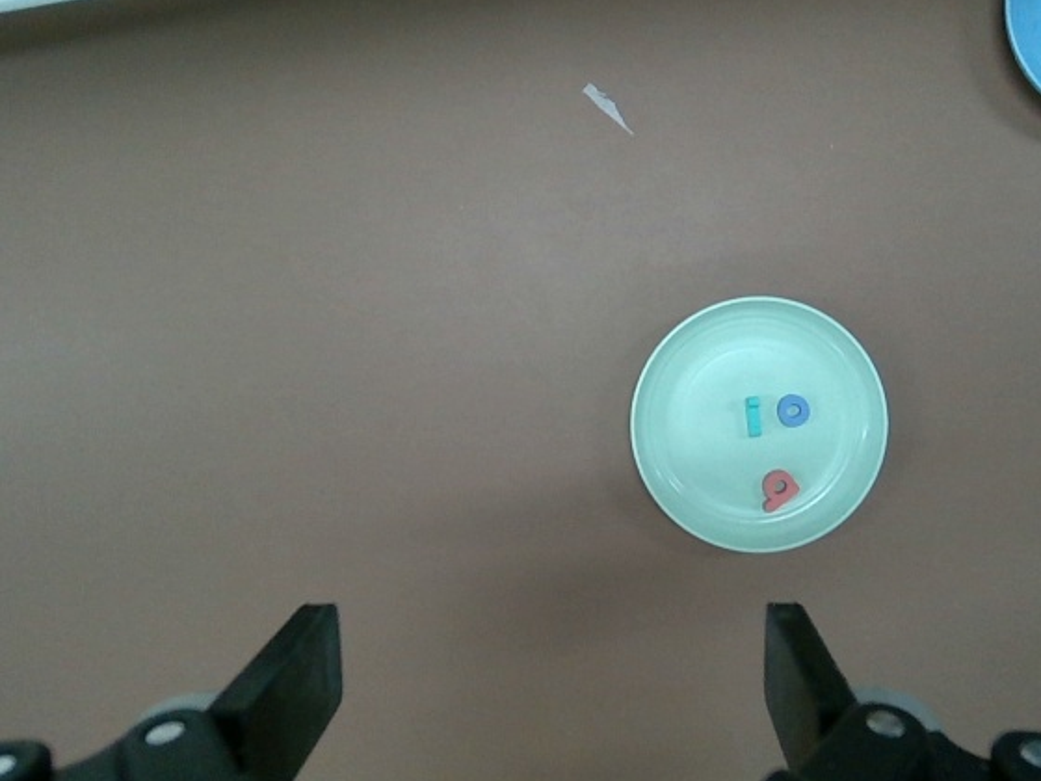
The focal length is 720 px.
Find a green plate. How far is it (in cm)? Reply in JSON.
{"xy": [763, 348], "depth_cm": 56.9}
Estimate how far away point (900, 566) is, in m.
0.578
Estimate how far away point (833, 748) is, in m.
0.100
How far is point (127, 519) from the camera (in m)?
0.589
